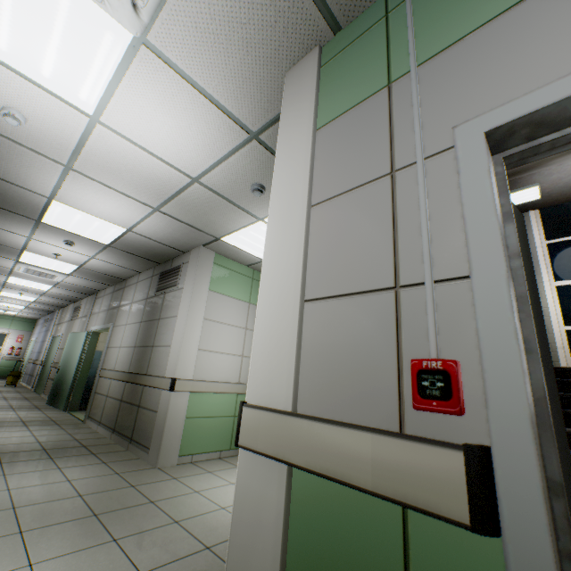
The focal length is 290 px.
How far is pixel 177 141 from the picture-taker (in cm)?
268

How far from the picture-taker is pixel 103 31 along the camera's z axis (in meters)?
1.85

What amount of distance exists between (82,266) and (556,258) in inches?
395

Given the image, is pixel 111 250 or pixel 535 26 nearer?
pixel 535 26

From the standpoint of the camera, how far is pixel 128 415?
16.0ft

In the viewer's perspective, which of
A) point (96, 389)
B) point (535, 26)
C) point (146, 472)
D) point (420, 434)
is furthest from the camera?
point (96, 389)

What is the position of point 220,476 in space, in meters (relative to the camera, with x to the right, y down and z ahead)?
(-0.84, 2.49, 3.71)

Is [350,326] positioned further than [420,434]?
Yes

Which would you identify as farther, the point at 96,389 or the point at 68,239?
the point at 96,389

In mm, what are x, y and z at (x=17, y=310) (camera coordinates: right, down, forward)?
(-12538, 1147, 13352)

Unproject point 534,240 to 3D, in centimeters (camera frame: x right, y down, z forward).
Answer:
(510, -92, 584)

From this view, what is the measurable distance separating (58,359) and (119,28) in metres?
11.2

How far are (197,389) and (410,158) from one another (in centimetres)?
429

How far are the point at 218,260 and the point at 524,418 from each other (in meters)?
4.81

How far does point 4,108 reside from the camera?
2469mm

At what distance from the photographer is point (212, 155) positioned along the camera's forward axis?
2.81 metres

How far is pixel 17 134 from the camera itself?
2770mm

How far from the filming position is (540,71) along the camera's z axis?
0.90 m

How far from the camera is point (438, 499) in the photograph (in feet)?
2.38

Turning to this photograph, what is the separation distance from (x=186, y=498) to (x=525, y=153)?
3.84m

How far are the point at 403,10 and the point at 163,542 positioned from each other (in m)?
3.75

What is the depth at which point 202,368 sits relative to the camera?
4.56m

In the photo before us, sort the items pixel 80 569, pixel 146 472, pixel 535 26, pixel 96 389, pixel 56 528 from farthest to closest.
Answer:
pixel 96 389 > pixel 146 472 > pixel 56 528 > pixel 80 569 > pixel 535 26
